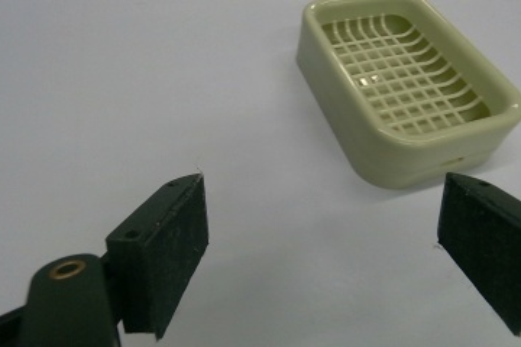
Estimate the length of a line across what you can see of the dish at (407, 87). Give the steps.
Real size ≈ 9.3 cm
Edge pixels: (327, 119), (471, 43)
Apparent size = √((471 - 327)² + (119 - 43)²) = 163 px
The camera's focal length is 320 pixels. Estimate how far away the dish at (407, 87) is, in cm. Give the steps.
Distance from the camera = focal length × real size / apparent size = 320 × 9.3 / 163 = 18.3 cm
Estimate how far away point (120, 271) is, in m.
0.063
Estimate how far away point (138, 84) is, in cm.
19.1
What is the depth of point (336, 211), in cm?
15.1
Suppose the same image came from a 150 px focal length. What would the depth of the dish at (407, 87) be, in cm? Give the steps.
Distance from the camera = focal length × real size / apparent size = 150 × 9.3 / 163 = 8.6 cm
